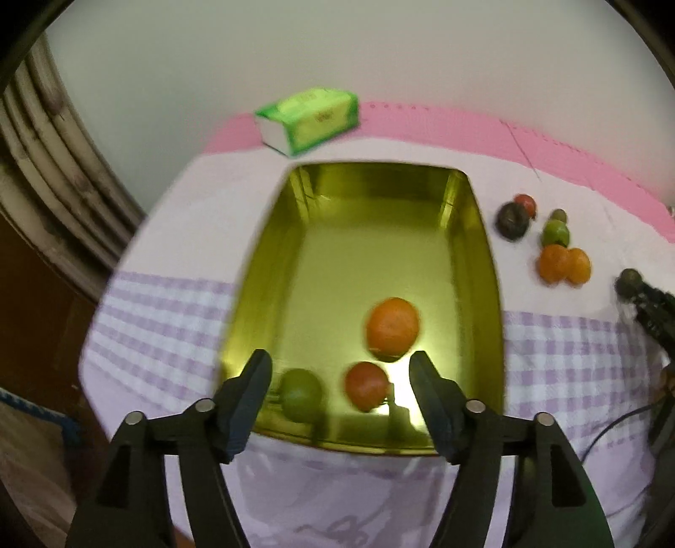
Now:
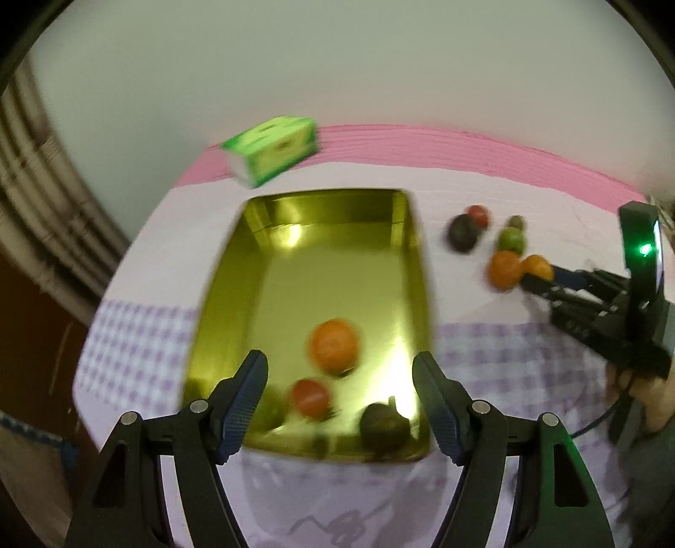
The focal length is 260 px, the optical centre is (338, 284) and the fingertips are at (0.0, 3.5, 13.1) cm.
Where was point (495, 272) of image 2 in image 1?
[545, 263]
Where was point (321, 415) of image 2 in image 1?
[377, 402]
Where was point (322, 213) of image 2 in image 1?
[370, 187]
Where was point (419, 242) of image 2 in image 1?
[482, 224]
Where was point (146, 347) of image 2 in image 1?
[166, 323]
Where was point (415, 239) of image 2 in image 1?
[475, 221]
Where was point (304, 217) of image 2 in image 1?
[350, 190]
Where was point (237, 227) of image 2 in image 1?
[280, 196]
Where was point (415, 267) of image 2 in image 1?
[475, 250]
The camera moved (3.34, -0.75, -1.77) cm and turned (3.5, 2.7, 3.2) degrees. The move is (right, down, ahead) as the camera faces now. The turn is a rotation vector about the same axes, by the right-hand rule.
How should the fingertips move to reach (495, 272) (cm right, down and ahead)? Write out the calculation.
Match in image 1: (545, 263)
Lens distortion: too large to triangulate
Estimated depth ≈ 21.3 cm
Right of the camera ≈ 14.8 cm
Down from the camera ≈ -1.2 cm
Offset = (right, down, depth) − fingertips = (14.8, -1.2, 21.3) − (0.0, 3.5, 13.1) = (14.8, -4.7, 8.2) cm
Between the fingers? no
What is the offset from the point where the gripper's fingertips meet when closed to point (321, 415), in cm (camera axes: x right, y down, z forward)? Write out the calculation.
Match in image 1: (377, 402)
Lens distortion: too large to triangulate
Estimated depth ≈ 16.3 cm
Right of the camera ≈ -1.2 cm
Down from the camera ≈ 9.0 cm
Offset = (right, down, depth) − fingertips = (-1.2, 9.0, 16.3) − (0.0, 3.5, 13.1) = (-1.2, 5.5, 3.2) cm
Between the fingers? no
